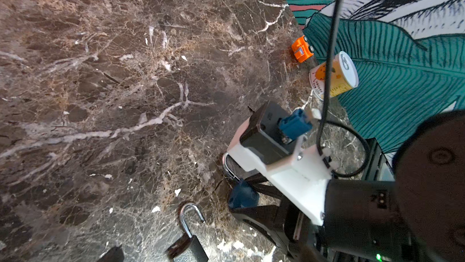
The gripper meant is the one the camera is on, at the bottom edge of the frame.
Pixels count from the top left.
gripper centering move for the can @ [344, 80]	Right 27.0 centimetres, then up 2.5 centimetres
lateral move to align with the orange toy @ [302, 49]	Right 19.6 centimetres
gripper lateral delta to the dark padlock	Left 2.0 centimetres
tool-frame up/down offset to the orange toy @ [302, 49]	Up 7.5 centimetres
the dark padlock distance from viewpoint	19.0 centimetres
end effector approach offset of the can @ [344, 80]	32.7 centimetres
